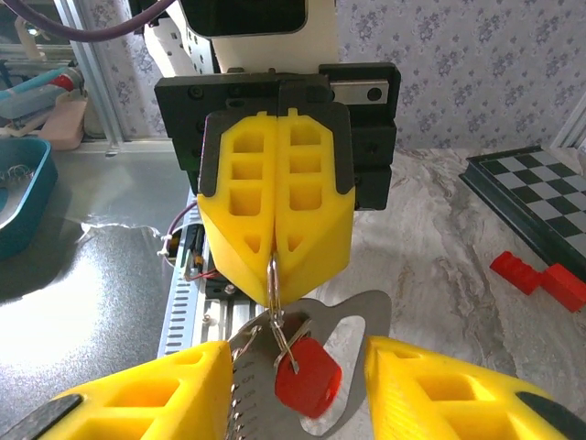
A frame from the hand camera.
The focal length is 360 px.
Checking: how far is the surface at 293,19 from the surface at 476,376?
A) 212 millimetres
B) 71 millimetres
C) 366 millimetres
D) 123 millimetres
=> D
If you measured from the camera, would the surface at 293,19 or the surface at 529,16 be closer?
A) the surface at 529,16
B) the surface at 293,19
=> B
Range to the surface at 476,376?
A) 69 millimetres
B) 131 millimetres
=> A
